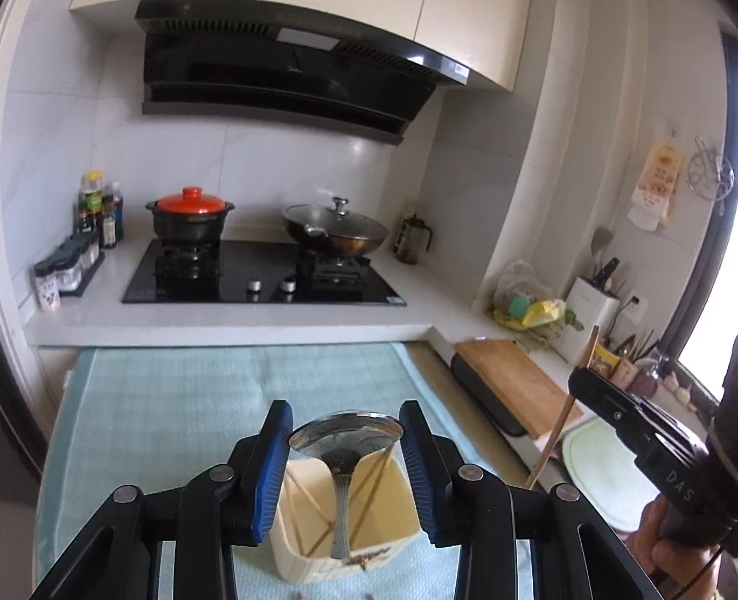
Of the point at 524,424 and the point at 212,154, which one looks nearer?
the point at 524,424

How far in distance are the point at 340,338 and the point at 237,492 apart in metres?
0.72

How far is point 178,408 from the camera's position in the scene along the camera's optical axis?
1.625ft

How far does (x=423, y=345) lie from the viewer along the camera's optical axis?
90.7cm

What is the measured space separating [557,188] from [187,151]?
1236 mm

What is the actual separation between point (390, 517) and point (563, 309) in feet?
2.68

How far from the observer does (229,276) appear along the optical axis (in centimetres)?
84.0

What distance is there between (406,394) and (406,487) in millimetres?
353

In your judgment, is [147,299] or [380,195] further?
[380,195]

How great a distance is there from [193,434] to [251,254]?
0.66m

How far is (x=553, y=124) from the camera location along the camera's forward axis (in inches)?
32.70

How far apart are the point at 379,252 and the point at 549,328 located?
0.72 metres

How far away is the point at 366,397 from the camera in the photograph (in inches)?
26.39

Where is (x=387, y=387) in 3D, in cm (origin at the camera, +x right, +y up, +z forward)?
(4.1, -19.2, 71.4)

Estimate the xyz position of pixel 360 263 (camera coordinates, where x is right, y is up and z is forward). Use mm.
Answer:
(-26, 112, 1011)

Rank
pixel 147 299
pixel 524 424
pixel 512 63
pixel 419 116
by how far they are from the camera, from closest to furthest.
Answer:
pixel 524 424 < pixel 147 299 < pixel 512 63 < pixel 419 116

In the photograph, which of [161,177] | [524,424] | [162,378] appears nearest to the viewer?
[162,378]

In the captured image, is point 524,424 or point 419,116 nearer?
point 524,424

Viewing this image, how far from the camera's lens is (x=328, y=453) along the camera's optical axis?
108 millimetres

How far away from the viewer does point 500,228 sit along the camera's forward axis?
0.96 m

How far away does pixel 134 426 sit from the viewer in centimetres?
42.8

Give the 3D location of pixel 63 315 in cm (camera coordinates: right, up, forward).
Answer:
(-67.7, -1.9, 50.7)

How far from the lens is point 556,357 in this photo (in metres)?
0.94
